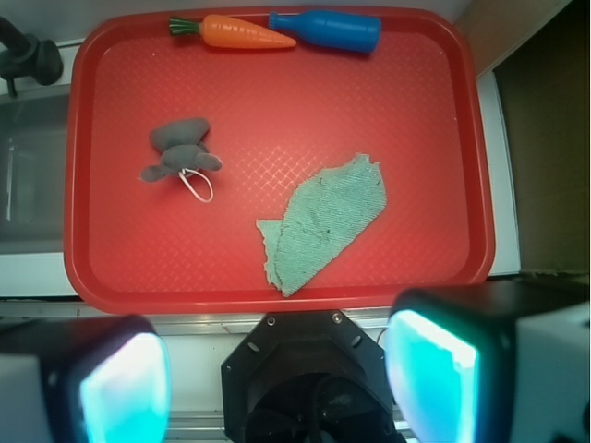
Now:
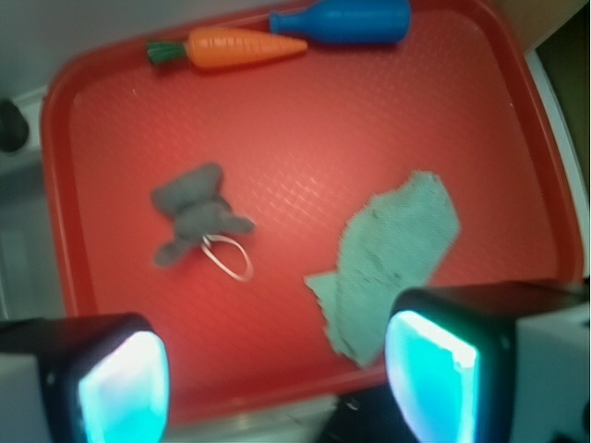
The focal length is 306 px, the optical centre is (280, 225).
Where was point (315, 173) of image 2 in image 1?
[281, 142]
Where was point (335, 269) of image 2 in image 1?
[282, 219]
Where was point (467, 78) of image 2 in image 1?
[421, 91]
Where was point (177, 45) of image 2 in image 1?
[193, 25]
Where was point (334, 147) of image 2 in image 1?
[301, 125]
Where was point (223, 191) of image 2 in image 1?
[206, 142]
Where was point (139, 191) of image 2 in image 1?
[142, 131]
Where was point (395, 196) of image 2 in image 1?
[340, 170]
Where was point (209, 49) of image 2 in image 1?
[217, 32]
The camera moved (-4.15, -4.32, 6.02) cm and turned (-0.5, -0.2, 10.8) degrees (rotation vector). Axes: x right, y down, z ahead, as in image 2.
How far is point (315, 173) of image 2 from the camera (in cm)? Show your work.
In image 1: (281, 142)
Lens distortion: small
With the camera's turn undone = (281, 142) rotated by (0.5, 0.2, -10.8) degrees = (266, 140)
Parallax in x = 266 - 315 = -49 px
Pixels from centre = 266 - 280 = -14 px
Depth = (focal length * move right - pixels from centre * move ahead) / parallax = (306 * (-4.15) - (-14) * 6.02) / (-49) = (-1269.9 - (-84.28)) / (-49) = -1185.62 / (-49) = 24.2 cm
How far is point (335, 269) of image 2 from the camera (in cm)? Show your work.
In image 1: (282, 219)
Lens distortion: small
With the camera's turn undone = (282, 219) rotated by (0.5, 0.2, -10.8) degrees = (282, 216)
Parallax in x = 282 - 335 = -53 px
Pixels from centre = 282 - 280 = 2 px
Depth = (focal length * move right - pixels from centre * move ahead) / parallax = (306 * (-4.15) - 2 * 6.02) / (-53) = (-1269.9 - 12.04) / (-53) = -1281.94 / (-53) = 24.2 cm
